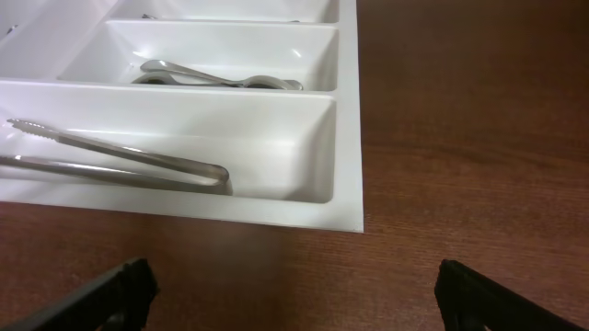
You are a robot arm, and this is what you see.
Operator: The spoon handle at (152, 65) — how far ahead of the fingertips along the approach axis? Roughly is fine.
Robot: 27 cm forward.
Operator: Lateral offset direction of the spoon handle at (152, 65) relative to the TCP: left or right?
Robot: Left, judging by the image.
